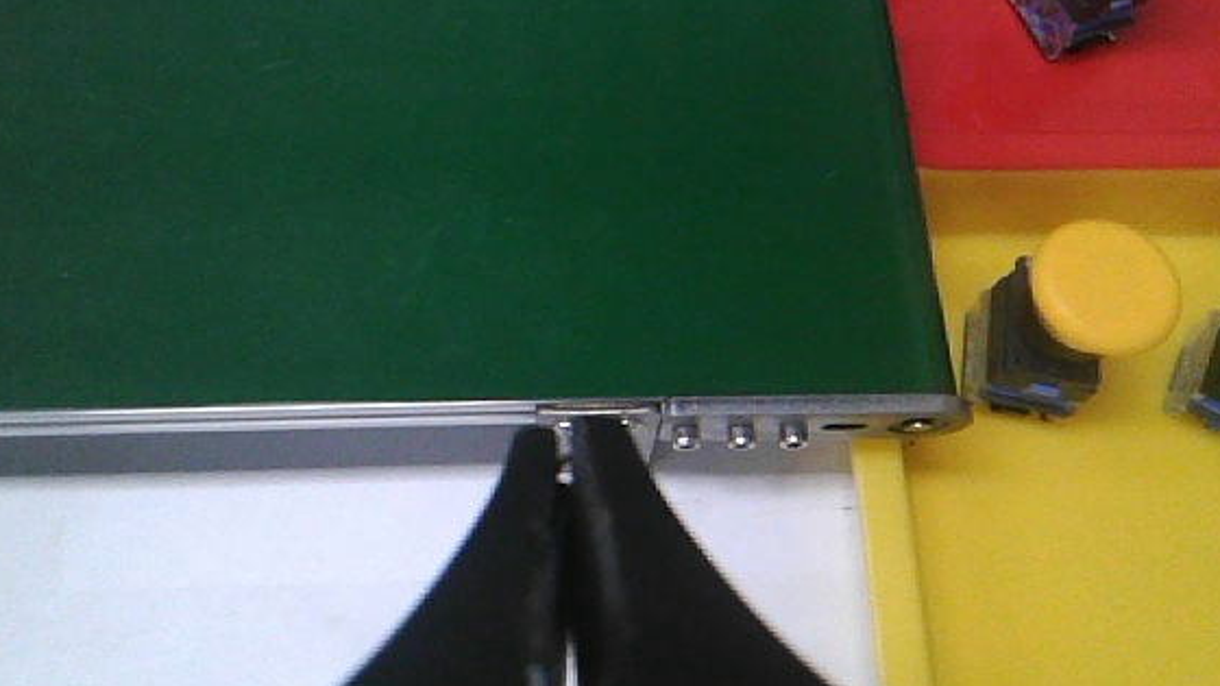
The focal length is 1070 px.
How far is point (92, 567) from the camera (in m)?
0.326
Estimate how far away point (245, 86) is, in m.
0.316
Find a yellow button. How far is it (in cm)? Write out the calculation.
Location: (1103, 282)
Edges: (1033, 287), (1177, 287)
Span in the image = 1177 - 1033 = 144 px
Physical span ≈ 3.7 cm
Distance = focal length * physical span / span in the image = 1070 * 3.7 / 144 = 27.5 cm
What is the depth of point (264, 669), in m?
0.313
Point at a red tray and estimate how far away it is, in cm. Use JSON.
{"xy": [1175, 96], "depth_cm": 38.9}
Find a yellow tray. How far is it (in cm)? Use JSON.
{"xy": [1075, 608], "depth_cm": 31.7}
